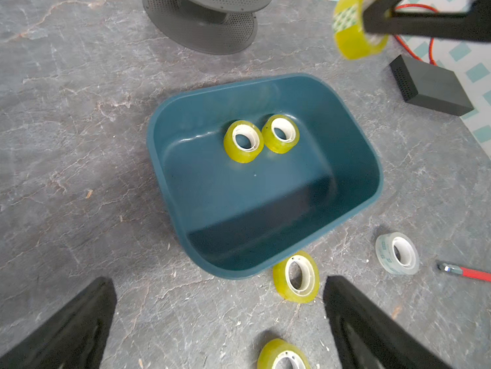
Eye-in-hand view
which one closer to gripper, the yellow roll seen at (279,121) or the grey spool seen at (210,31)?
the yellow roll

Does the tape roll seen at (404,265) lie on the left-hand or right-hand side of the gripper?
right

how far till the fingertips are even with the tape roll seen at (404,265)
126 mm

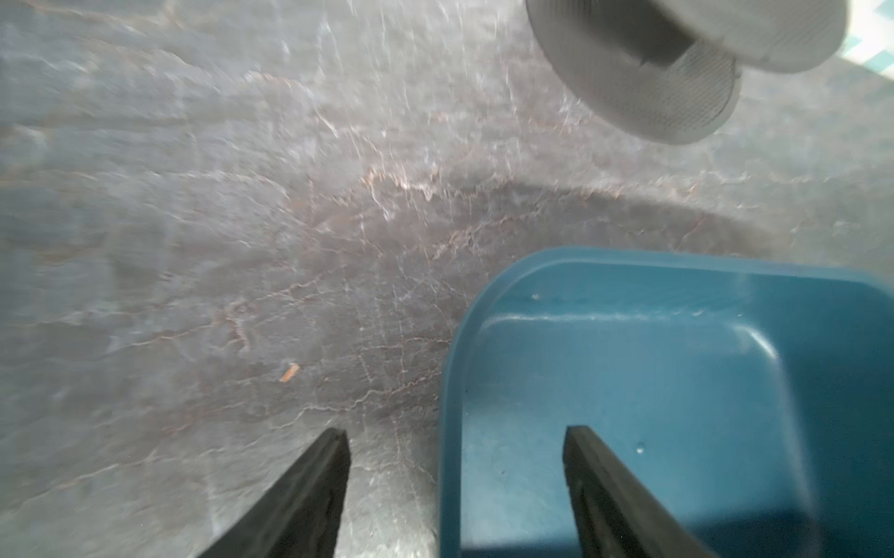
Does the grey spool seen at (668,99) lie on the left-hand or right-hand side of the gripper?
right

how far till the fingertips are even with the grey spool seen at (668,99)
200 mm

